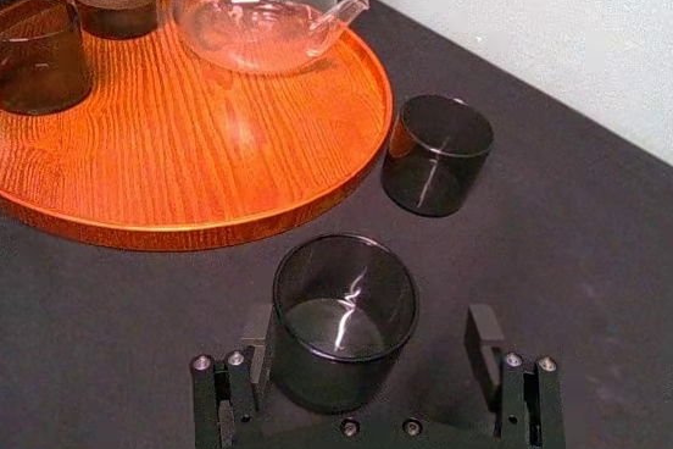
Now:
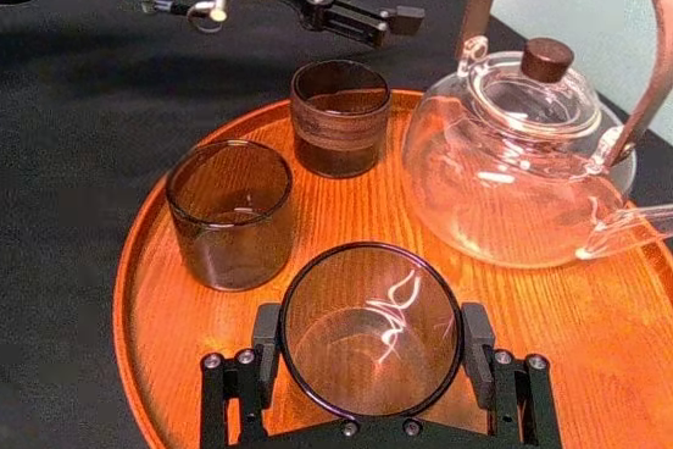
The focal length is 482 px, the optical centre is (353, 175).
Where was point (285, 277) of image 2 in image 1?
[91, 101]
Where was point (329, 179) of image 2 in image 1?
[117, 40]
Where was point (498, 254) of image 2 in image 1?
[257, 63]
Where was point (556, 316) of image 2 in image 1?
[302, 98]
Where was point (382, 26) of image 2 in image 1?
out of view
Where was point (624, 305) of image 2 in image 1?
[347, 86]
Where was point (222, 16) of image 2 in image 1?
out of view
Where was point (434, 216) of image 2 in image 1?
[204, 44]
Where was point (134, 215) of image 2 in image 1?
out of view
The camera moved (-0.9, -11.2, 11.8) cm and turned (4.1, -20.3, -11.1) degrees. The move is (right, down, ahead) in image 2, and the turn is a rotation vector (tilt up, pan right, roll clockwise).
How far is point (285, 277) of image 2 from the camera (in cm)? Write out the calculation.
In image 1: (91, 101)
Lens distortion: small
With the camera's turn undone = (91, 101) rotated by (-4.1, 20.3, 11.1) degrees = (297, 114)
Parallax in y = 114 − 277 = -163 px
Pixels from centre = 114 − 175 = -61 px
Depth = (focal length × move down − pixels from centre × move ahead) / parallax = (482 × (-11.2) − (-61) × 11.8) / (-163) = (-5398.4 − (-719.8)) / (-163) = -4678.6 / (-163) = 28.7 cm
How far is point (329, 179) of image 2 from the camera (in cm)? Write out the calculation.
In image 1: (117, 40)
Lens distortion: small
With the camera's turn undone = (117, 40) rotated by (-4.1, 20.3, 11.1) degrees = (329, 64)
Parallax in y = 64 − 179 = -115 px
Pixels from centre = 64 − 175 = -111 px
Depth = (focal length × move down − pixels from centre × move ahead) / parallax = (482 × (-11.2) − (-111) × 11.8) / (-115) = (-5398.4 − (-1309.8)) / (-115) = -4088.6 / (-115) = 35.6 cm
